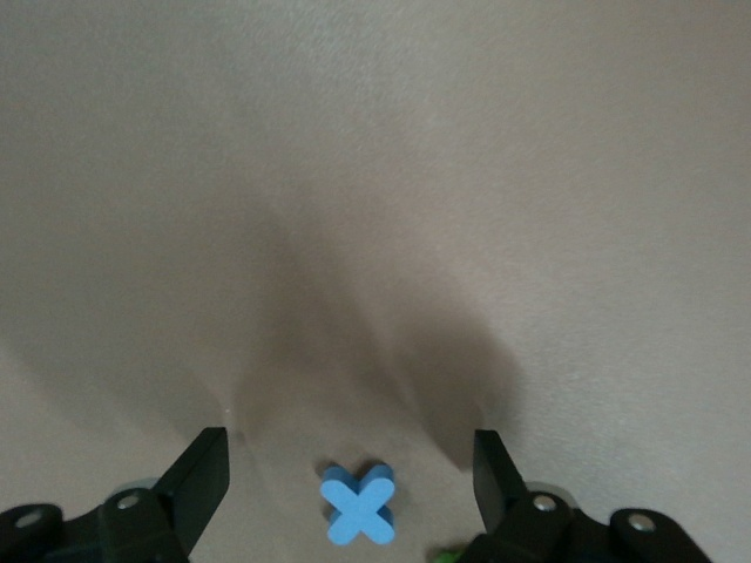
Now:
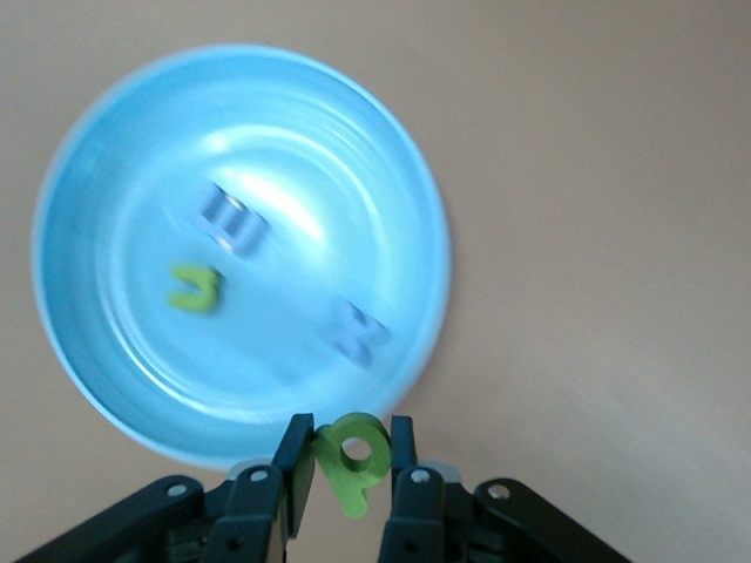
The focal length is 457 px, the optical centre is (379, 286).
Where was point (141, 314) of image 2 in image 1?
out of view
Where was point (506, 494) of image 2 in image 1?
on the gripper
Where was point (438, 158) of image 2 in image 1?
out of view
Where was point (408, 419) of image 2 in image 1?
on the gripper
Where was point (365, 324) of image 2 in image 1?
out of view
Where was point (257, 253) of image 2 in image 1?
out of view
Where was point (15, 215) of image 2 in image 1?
out of view
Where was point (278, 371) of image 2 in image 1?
out of view
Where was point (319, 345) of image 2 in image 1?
out of view
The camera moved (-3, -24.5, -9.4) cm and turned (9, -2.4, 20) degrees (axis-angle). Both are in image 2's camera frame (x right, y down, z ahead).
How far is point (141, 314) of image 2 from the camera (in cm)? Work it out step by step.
In image 1: out of view, so can't triangulate
Estimated depth ≈ 23.3 cm
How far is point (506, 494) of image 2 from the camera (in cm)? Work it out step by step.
In image 1: it moves with the camera, so can't triangulate
Estimated depth ≈ 10.8 cm
